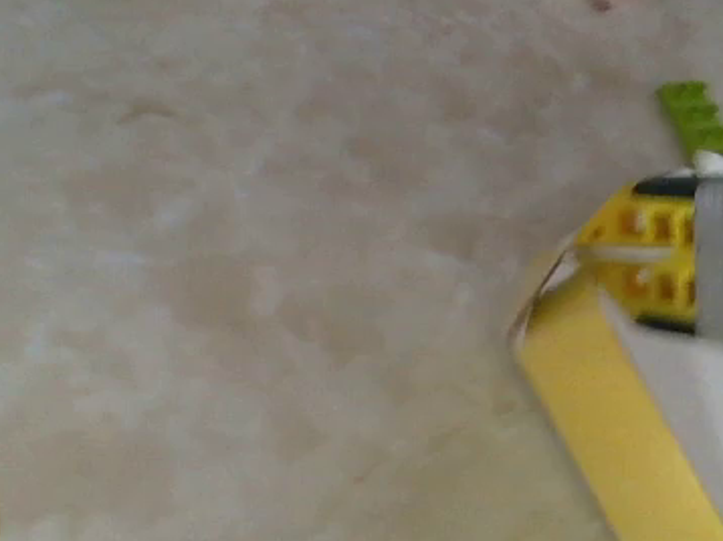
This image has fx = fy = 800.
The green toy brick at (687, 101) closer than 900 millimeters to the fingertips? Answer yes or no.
yes
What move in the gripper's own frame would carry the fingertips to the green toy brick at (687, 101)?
right 193 millimeters; down 82 millimeters; forward 397 millimeters
